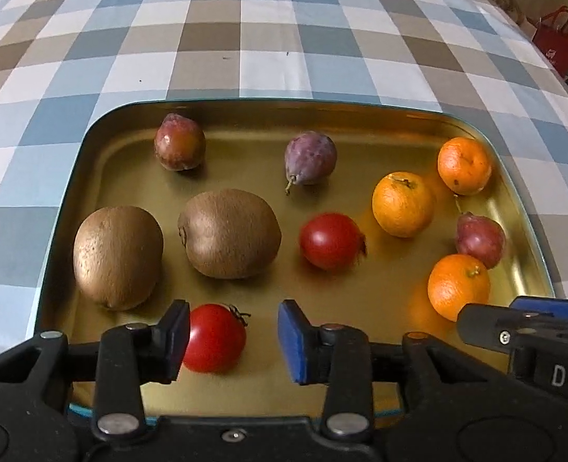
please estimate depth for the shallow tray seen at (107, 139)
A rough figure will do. approx. 260 millimetres
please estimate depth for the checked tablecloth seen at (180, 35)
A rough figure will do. approx. 371 millimetres
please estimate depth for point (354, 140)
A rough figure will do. approx. 298 millimetres
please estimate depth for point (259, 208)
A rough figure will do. approx. 211 millimetres
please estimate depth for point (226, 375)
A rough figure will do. approx. 202 millimetres
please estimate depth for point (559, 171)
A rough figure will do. approx. 324 millimetres
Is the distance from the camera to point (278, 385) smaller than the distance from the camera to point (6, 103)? yes
